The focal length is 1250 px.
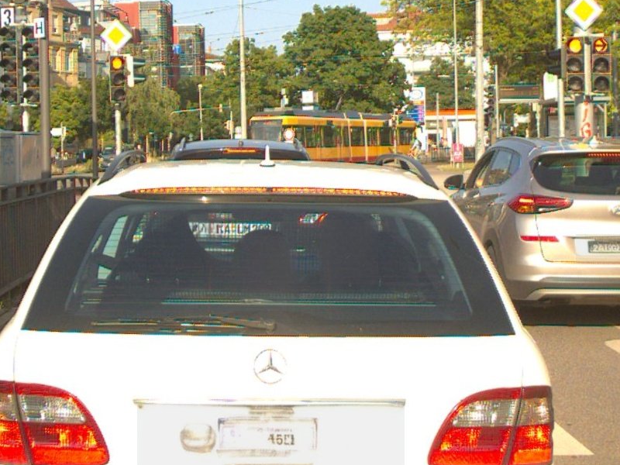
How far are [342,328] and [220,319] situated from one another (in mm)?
325

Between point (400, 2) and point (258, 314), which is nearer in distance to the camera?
point (258, 314)

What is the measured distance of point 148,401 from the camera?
10.8 ft

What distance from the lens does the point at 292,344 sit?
332 cm

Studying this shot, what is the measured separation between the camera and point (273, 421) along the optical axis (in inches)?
127

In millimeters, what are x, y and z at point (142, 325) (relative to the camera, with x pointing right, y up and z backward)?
(-448, -238, -3366)

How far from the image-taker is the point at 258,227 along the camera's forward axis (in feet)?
11.7

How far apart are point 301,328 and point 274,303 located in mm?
137

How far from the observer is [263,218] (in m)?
3.69

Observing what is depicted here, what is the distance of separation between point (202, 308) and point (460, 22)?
228ft

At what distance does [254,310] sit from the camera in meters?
3.30

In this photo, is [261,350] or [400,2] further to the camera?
[400,2]

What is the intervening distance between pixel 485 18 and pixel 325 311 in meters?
68.0

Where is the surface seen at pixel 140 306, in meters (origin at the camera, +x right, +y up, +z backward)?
(-0.46, -0.19, -3.42)

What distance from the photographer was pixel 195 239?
3620 millimetres

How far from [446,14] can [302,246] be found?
65620mm

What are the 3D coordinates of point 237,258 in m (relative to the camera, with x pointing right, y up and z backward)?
(-0.24, -0.08, -4.09)

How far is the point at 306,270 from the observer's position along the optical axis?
3.38m

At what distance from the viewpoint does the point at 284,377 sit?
10.9ft

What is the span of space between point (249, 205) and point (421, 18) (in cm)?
6832
